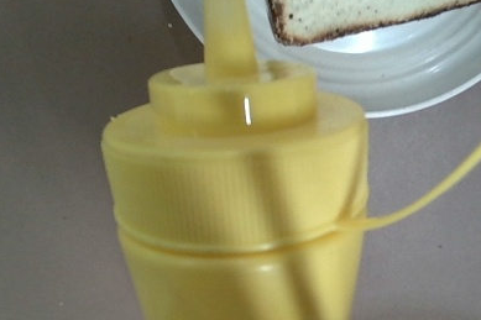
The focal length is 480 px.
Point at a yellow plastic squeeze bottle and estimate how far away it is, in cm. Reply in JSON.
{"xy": [236, 173], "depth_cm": 8.8}
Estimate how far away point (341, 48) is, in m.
0.239
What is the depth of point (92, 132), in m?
0.248
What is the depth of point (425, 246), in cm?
29.1
